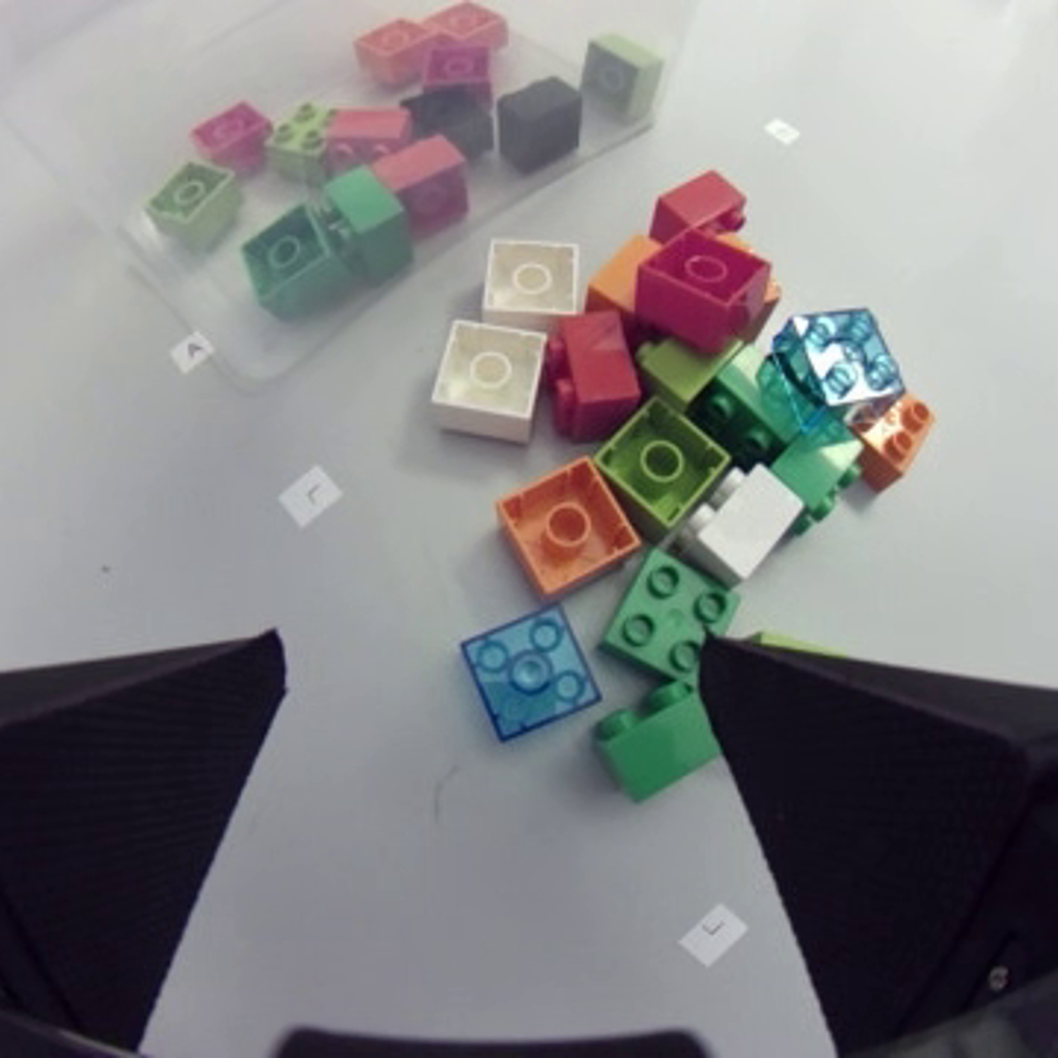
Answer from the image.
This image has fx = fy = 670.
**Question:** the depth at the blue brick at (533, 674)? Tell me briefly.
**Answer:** I'd estimate 18.2 centimetres.

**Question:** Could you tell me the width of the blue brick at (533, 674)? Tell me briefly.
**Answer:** Looks like 3.1 centimetres.

